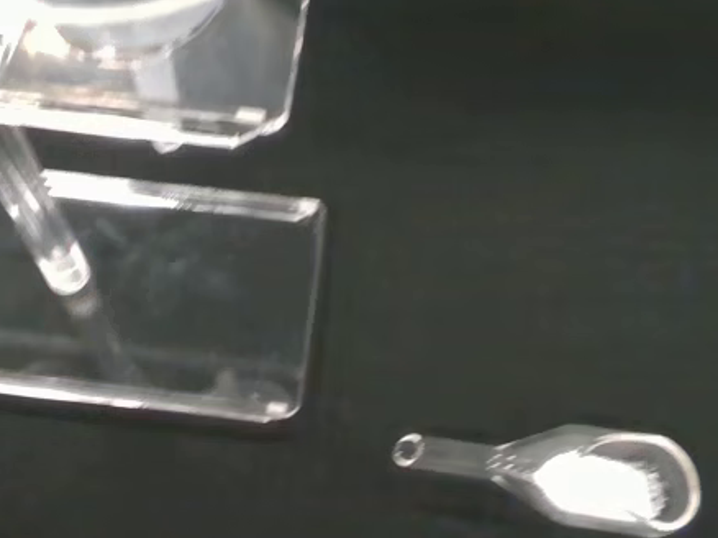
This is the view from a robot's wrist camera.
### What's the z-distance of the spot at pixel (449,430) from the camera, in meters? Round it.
0.39

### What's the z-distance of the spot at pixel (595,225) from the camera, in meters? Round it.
0.43

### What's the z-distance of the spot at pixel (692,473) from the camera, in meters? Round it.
0.37

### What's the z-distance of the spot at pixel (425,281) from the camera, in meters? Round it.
0.41

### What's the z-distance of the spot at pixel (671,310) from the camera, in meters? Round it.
0.41

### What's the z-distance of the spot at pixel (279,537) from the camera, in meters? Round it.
0.37

